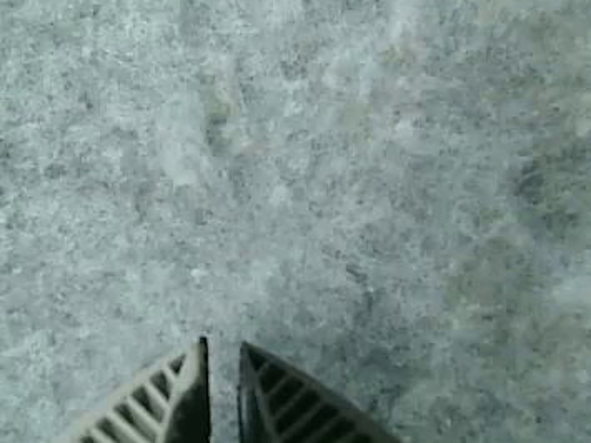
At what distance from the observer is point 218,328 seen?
143 millimetres

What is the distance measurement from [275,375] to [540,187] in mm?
68

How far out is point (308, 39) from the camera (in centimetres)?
16.2

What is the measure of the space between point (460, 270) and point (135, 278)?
0.209ft

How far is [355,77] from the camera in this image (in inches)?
6.27

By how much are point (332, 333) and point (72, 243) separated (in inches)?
2.14

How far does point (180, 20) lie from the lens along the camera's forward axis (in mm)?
163

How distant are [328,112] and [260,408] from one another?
0.068 meters

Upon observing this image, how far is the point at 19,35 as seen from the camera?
0.531ft

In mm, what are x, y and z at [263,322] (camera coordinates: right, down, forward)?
(-6, 19, 144)

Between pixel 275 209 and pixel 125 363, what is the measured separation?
4.2 centimetres

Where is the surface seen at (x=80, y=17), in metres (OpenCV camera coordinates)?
(-0.045, -0.043, 0.163)

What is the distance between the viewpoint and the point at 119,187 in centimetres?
15.2

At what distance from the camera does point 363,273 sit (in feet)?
0.482

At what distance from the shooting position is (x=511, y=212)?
151mm

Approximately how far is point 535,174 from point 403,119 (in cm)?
2.9

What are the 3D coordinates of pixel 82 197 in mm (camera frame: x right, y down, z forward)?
(-43, -5, 151)

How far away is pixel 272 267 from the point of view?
0.147 meters
